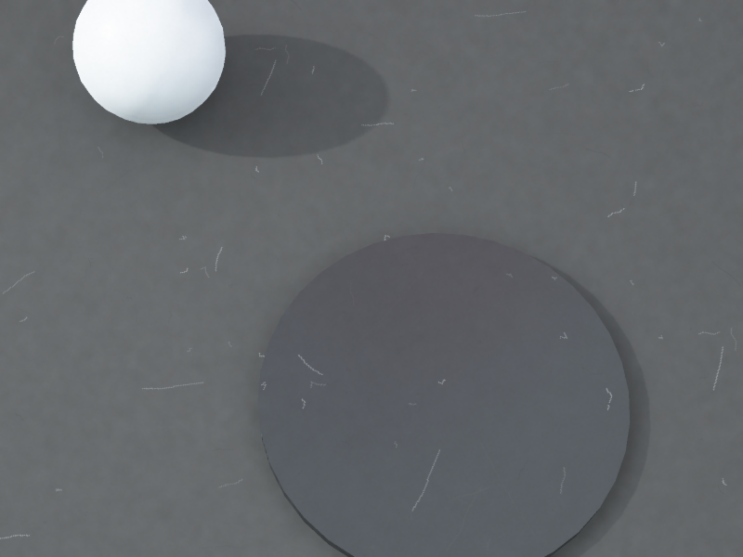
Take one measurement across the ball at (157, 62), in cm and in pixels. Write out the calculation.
True size ≈ 4.1 cm
Opposite edges: (75, 62), (223, 62)
Apparent size = 223 − 75 = 148 px
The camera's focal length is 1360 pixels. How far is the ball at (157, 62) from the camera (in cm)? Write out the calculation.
Distance = focal length × true size / apparent size = 1360 × 4.1 / 148 = 37.7 cm
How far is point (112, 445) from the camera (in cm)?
35.5
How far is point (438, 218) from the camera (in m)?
0.39
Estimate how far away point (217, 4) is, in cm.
42.0
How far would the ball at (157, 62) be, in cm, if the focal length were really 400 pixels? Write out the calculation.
Distance = focal length × true size / apparent size = 400 × 4.1 / 148 = 11.1 cm
